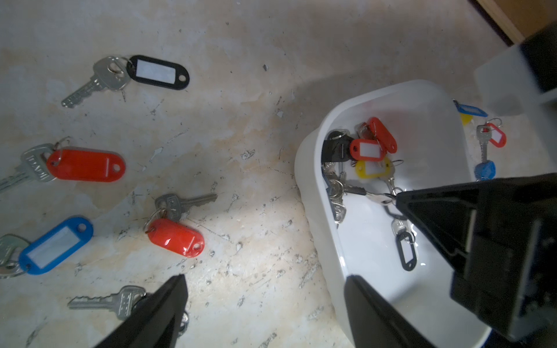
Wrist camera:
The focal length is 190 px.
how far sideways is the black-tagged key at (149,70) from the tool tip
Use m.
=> The sideways correction needed to align the end effector with the black-tagged key at (149,70) is 0.105 metres to the left.
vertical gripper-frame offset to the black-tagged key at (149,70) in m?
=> On the wrist cam picture, the black-tagged key at (149,70) is away from where the fingers aim, vertically, by 0.087 metres up.
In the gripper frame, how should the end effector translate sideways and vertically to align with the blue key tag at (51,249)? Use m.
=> The alignment correction needed for the blue key tag at (51,249) in the tool frame is 0.166 metres to the left and 0.025 metres down.
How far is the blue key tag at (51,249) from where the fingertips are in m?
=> Measured from the fingertips, the blue key tag at (51,249) is 0.174 metres away.
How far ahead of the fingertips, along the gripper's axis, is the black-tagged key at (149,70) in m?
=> Measured along the approach axis, the fingertips are short of the black-tagged key at (149,70) by 0.125 metres.
